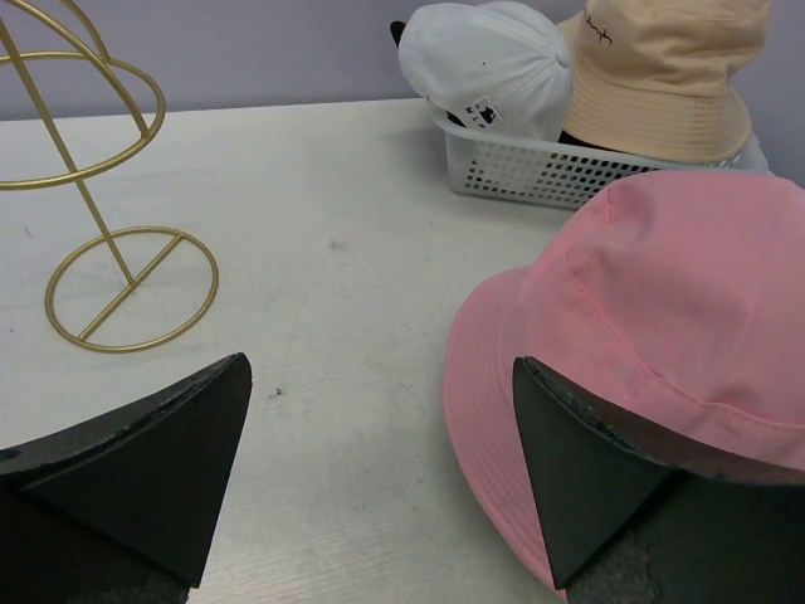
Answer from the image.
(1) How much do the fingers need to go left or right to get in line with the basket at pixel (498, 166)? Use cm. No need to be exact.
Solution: 10 centimeters to the right.
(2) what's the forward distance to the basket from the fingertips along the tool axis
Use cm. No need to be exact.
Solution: 36 centimeters.
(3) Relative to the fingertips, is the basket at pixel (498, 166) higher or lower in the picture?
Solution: Higher.
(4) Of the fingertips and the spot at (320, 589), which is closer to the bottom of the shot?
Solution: The spot at (320, 589).
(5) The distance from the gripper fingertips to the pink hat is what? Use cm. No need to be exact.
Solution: 13 centimeters.
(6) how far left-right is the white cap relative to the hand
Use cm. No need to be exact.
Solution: 8 centimeters to the right.
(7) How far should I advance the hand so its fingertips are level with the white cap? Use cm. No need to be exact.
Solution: 36 centimeters.
